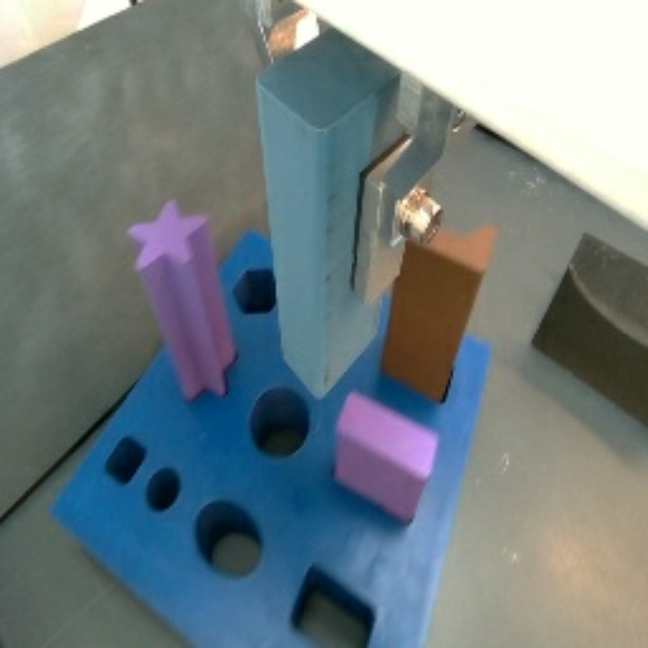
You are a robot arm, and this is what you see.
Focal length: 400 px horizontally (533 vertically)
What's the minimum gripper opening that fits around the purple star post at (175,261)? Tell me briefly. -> About 4.4 cm, judging by the image.
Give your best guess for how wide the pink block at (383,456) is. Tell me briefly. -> Approximately 5.0 cm.
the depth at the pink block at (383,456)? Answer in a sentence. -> I'd say 21.4 cm.
